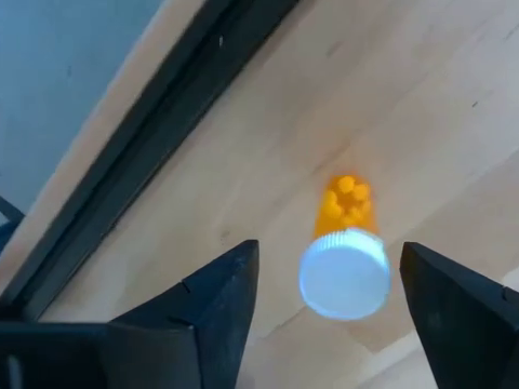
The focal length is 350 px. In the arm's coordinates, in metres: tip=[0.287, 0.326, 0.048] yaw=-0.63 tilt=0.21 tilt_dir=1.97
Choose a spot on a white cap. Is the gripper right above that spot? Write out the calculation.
White cap: pixel (344, 266)
Where the gripper would land: (332, 258)
Gap right in the picture ≈ 0.005 m
Gap up in the picture ≈ 0.002 m
Picture right, in the arm's axes = (cos(yaw), sin(yaw)) = (cos(-0.63), sin(-0.63)) = (0.808, -0.589)
Picture up, in the arm's axes = (-sin(yaw), cos(yaw)) = (0.589, 0.808)
Move = gap right * picture right + gap up * picture up = 0.005 * (0.808, -0.589) + 0.002 * (0.589, 0.808) = (0.005, -0.001) m
New position = tip + move = (0.287, 0.326) + (0.005, -0.001) = (0.292, 0.325) m
Length of the move = sqrt(0.005^2 + (-0.001)^2) = 0.005 m
Lined up (within 0.02 m)? 0.005 < 0.02, so yes
